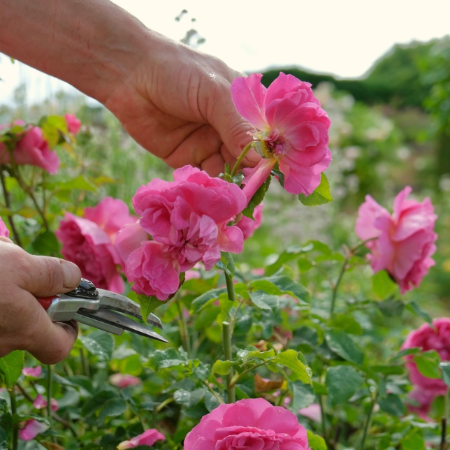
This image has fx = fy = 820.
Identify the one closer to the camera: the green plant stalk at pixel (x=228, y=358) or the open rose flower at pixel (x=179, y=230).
Closer: the open rose flower
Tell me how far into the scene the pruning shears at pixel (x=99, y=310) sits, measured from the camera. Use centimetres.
It's 68.8 centimetres away.
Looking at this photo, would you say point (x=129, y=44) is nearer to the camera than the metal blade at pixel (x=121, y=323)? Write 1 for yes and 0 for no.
0
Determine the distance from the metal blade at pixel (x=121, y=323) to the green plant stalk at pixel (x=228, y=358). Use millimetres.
My estimate is 106 millimetres.
